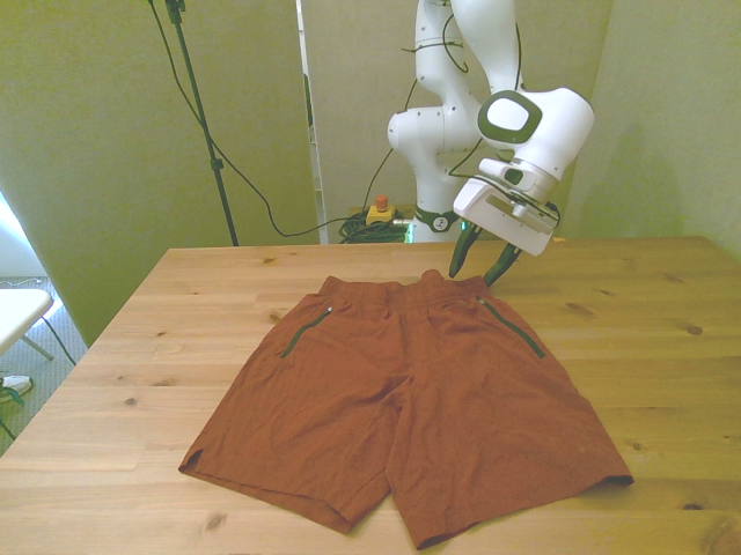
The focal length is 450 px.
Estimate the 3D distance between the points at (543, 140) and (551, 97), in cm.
7.1
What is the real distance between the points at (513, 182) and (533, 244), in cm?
13.9
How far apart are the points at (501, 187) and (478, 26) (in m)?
0.31
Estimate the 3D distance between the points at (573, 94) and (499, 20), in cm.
20.6
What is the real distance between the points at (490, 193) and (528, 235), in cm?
11.7
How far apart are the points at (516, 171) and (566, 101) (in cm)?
13.1
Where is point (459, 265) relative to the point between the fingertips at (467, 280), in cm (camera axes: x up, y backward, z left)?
2.6, 3.3, 2.1
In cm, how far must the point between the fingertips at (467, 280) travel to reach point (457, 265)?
4.9
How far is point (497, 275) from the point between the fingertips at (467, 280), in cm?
5.5
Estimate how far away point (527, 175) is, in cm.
71.9
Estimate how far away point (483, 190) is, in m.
0.72
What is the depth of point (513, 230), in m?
0.78
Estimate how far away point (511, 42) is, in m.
0.83
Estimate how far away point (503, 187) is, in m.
0.72
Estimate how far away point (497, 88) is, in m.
0.87
